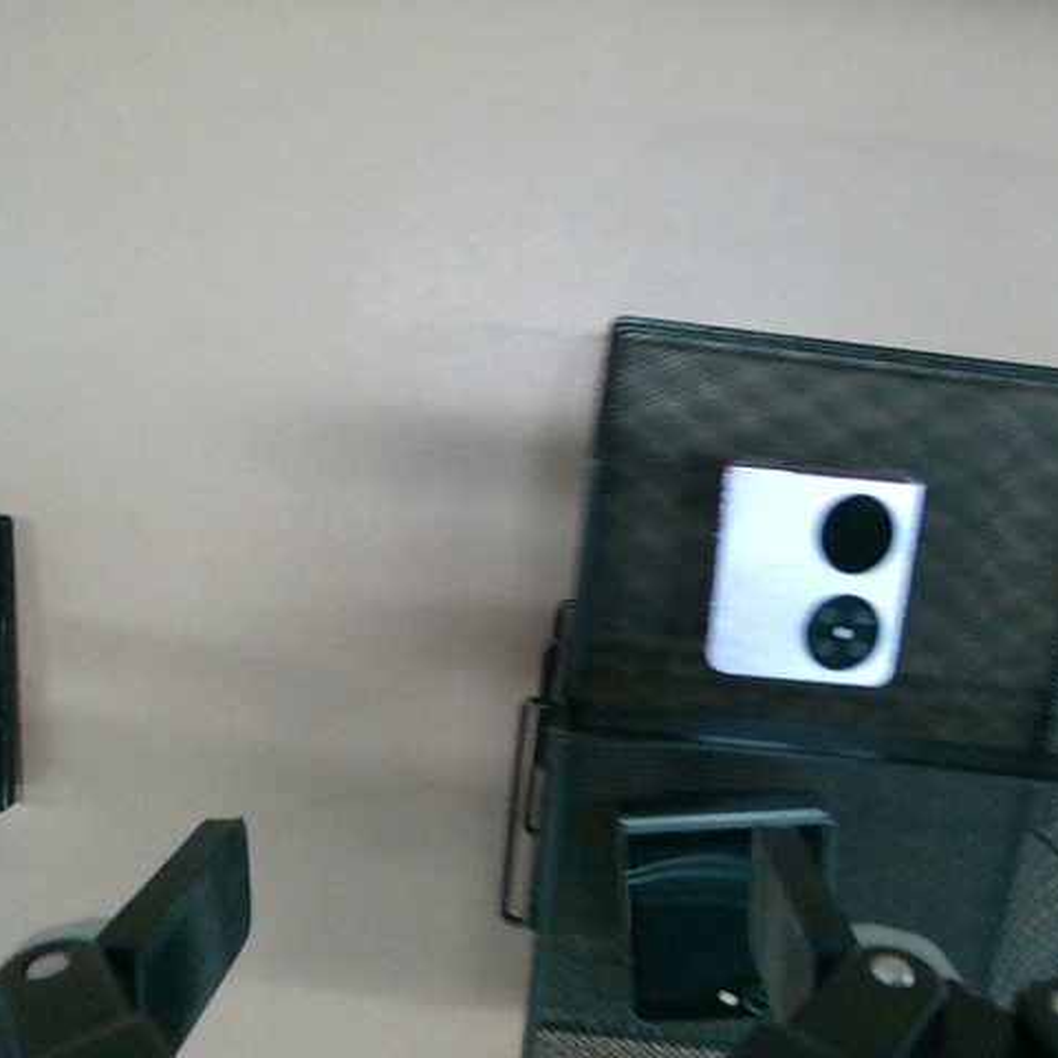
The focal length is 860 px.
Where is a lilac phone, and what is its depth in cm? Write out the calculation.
Position in the image: (816, 576)
Edges: (803, 683), (825, 475)
Apparent size = sqrt((825 - 803)**2 + (683 - 475)**2) = 209 px
Physical size ~ 8.5 cm
Distance = focal length * physical size / apparent size = 860 * 8.5 / 209 = 35.0 cm
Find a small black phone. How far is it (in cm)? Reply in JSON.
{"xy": [702, 926], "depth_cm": 30.2}
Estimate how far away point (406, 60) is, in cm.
38.2
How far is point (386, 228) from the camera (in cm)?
39.5
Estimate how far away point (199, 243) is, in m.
0.399
